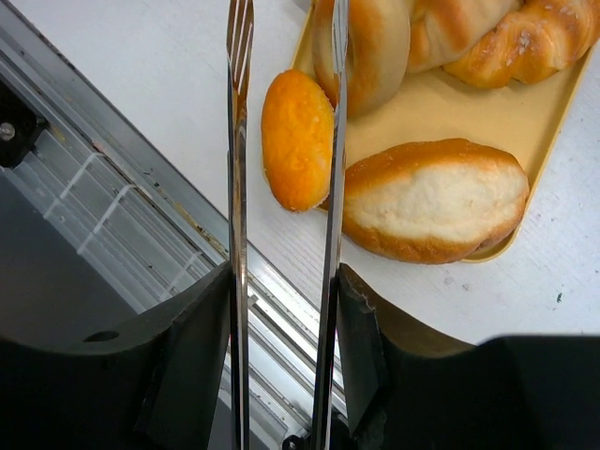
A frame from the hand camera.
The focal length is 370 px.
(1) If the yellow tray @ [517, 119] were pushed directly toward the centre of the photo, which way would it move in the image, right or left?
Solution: left
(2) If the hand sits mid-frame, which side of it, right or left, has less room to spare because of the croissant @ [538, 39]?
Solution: right
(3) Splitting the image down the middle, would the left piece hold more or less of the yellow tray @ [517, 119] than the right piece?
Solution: less
